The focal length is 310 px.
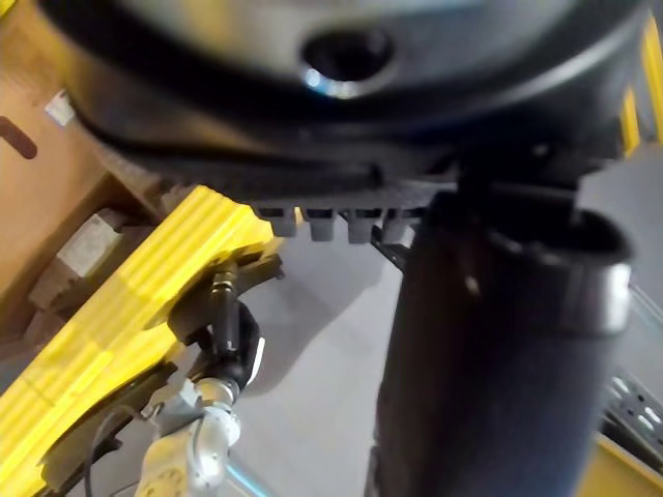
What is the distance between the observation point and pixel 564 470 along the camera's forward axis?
48 mm

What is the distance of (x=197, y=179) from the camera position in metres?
0.064

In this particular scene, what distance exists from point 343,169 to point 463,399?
1.76 inches

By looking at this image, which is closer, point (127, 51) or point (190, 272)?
point (127, 51)

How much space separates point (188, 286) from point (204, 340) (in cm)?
6.7

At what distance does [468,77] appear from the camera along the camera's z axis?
0.044 meters

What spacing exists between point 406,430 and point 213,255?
0.325m

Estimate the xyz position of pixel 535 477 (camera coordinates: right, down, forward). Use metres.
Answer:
(0.031, 0.034, 0.050)

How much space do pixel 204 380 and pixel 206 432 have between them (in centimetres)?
6.1

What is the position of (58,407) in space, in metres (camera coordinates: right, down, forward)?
(-0.305, 0.149, 0.324)

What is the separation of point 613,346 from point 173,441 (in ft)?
1.163

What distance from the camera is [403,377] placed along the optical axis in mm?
62

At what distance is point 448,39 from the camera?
4.2 centimetres

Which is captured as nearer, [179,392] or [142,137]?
[142,137]

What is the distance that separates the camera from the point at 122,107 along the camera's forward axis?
5.1 centimetres

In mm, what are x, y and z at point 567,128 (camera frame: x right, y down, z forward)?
(34, -21, 47)

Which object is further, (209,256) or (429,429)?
(209,256)

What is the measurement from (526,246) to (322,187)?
0.125 ft

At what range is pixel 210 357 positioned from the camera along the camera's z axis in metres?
0.355

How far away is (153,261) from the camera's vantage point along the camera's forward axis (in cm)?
30.7

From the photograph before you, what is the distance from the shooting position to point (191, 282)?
13.66 inches
